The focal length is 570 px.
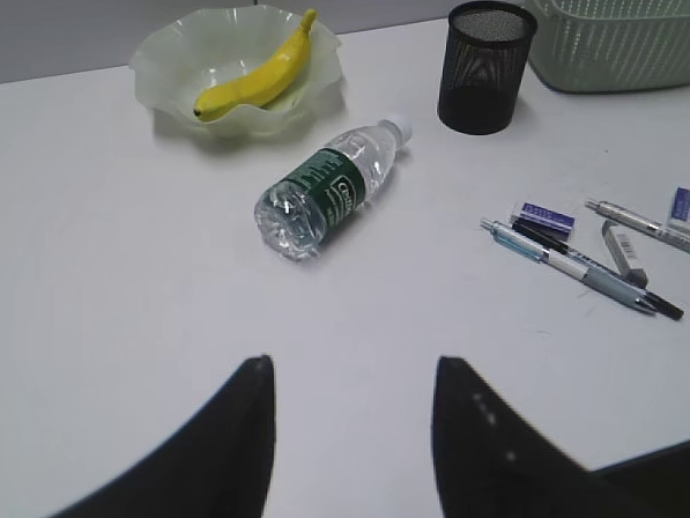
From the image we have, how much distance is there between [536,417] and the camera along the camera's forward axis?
38.0 cm

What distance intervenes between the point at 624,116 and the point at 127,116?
51.9 cm

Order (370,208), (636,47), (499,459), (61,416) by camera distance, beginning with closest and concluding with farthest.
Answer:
(499,459), (61,416), (370,208), (636,47)

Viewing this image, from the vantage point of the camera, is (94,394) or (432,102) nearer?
(94,394)

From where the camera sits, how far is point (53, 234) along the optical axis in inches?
19.18

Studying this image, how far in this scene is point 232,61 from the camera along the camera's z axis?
2.113ft

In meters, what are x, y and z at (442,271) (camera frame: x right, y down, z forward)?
(0.078, 0.010, 0.460)

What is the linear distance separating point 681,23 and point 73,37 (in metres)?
0.625

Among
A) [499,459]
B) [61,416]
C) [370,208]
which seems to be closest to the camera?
[499,459]

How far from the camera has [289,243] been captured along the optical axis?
46.2cm

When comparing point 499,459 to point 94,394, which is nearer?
point 499,459

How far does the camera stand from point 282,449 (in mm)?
366

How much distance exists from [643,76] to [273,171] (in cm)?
39.6

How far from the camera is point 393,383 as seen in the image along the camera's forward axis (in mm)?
395

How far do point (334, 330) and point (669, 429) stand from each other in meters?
0.230

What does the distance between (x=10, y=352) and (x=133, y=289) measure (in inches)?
3.65

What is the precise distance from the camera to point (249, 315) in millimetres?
433

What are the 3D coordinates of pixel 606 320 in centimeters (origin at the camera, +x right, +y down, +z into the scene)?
(19.4, 4.6, 43.0)

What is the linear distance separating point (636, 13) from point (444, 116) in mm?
308

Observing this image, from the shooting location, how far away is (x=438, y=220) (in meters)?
0.497

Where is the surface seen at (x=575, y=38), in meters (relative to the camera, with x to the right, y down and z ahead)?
(0.228, -0.218, 0.564)

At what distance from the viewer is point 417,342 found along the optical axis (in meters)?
0.416

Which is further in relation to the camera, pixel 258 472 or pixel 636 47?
pixel 636 47
